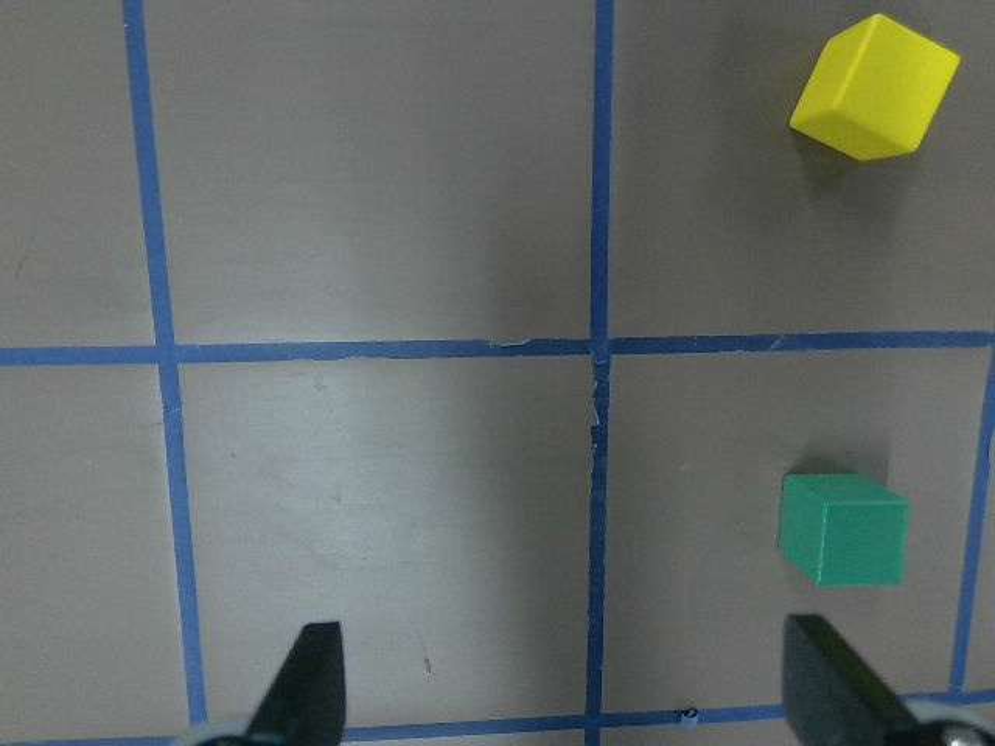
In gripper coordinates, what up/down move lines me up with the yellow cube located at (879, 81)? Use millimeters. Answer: up by 178 mm
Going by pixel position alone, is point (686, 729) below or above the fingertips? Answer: below
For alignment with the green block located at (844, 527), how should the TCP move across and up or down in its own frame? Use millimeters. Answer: right by 172 mm, down by 50 mm
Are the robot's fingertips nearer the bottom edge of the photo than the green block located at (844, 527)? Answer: yes
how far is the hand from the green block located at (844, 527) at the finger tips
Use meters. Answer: approx. 0.29 m
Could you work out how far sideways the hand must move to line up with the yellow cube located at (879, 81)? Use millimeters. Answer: right by 169 mm
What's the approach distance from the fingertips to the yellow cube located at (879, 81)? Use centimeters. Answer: approx. 21 cm
